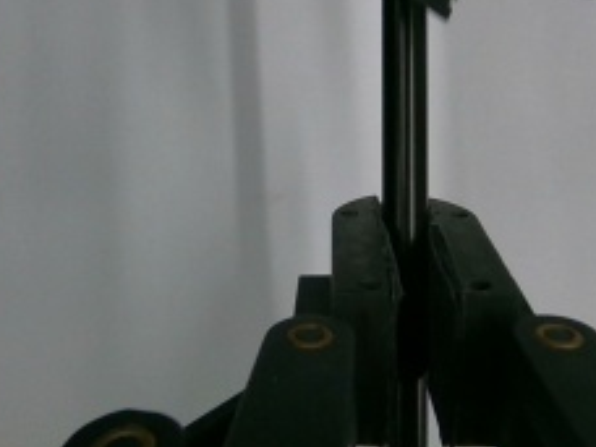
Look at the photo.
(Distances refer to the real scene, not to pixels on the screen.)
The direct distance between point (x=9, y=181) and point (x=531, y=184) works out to 6 in.
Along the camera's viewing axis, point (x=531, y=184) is 7 in out.
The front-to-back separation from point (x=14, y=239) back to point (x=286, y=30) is 1 in.
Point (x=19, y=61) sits 6 in from the camera.
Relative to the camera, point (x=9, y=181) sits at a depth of 6 in.
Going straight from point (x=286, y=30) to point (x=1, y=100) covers 3 in.
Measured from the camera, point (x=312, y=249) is 6 in away.
